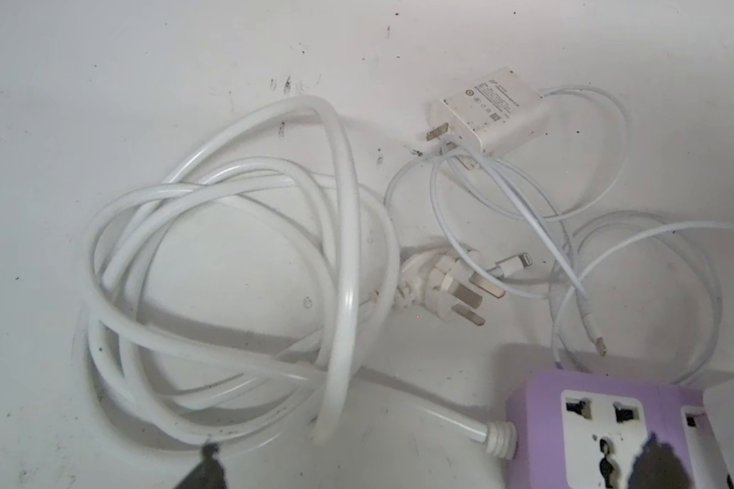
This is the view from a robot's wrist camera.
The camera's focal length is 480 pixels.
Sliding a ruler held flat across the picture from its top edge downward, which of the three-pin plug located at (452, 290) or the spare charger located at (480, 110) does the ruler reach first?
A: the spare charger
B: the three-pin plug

A

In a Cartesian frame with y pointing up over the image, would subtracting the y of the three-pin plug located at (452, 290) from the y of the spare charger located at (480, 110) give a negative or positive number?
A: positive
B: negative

A

